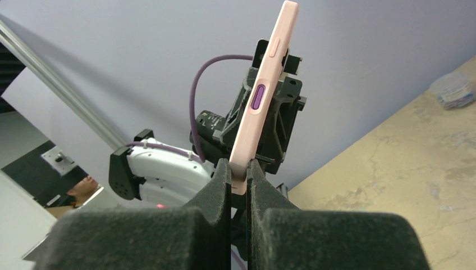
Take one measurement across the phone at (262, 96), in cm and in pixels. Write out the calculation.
True size ≈ 1.3 cm
Endpoints: (251, 93), (271, 99)
Size in pixels = sqrt((271 - 251)^2 + (99 - 93)^2) = 21 px
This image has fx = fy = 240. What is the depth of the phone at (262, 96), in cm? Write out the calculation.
Depth = focal length * true size / size in pixels = 240 * 1.3 / 21 = 14.9 cm
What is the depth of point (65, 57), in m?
0.695
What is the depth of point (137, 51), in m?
0.667
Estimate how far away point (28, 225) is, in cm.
242.3
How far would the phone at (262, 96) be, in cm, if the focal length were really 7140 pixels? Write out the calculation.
Depth = focal length * true size / size in pixels = 7140 * 1.3 / 21 = 442.0 cm
